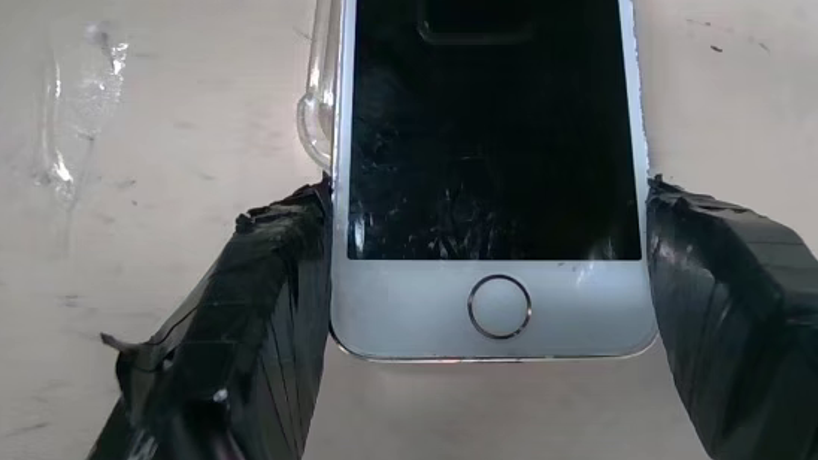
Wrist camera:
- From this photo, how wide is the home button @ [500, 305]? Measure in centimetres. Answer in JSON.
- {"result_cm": 1.0}
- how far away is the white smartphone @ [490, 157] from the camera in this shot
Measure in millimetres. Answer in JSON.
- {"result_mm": 103}
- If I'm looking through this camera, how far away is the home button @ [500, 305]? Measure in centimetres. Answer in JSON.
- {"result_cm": 9.7}
